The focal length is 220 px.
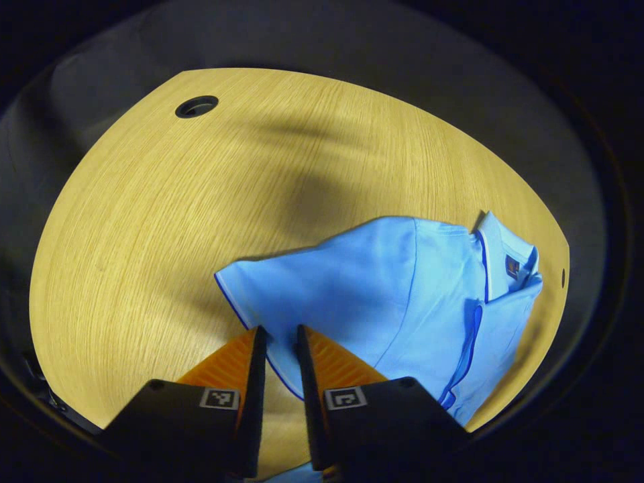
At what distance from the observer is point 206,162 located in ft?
0.544

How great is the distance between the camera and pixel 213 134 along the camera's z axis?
6.90 inches

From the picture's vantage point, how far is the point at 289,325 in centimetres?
14.1

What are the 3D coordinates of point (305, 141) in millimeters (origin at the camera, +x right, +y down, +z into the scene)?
(-12, -110, 189)

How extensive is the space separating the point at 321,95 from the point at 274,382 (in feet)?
1.127

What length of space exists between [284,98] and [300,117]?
0.045 meters

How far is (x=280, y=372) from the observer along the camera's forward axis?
0.124m

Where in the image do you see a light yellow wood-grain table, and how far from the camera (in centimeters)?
(173, 221), 14.6 centimeters

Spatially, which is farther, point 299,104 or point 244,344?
point 299,104

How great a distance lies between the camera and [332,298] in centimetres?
15.2

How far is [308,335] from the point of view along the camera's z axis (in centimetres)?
12.7

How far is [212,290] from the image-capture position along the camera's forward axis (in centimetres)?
14.3

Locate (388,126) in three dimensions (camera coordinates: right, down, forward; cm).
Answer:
(8.8, -15.4, 21.5)

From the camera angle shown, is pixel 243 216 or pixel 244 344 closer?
pixel 244 344

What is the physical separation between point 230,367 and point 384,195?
0.613ft

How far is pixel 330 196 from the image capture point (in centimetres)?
17.8

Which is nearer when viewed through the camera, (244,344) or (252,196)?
(244,344)
